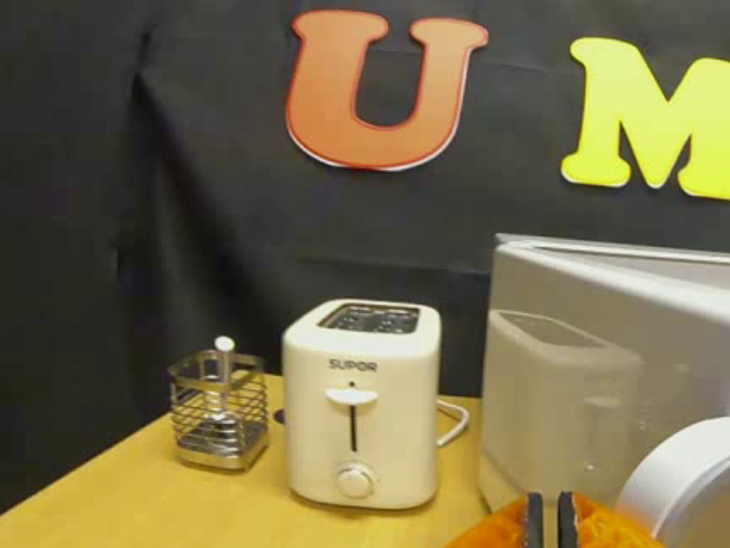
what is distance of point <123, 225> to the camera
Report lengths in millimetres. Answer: Roughly 847 mm from the viewpoint.
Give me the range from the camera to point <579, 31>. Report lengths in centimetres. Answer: Roughly 77.8 cm.
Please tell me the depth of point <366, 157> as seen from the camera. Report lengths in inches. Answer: 32.4 in, roughly.
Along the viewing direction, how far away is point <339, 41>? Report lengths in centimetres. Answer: 82.3 cm from the camera.
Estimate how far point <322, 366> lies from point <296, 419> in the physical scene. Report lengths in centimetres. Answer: My estimate is 5.5 cm.
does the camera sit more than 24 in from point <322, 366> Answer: No.
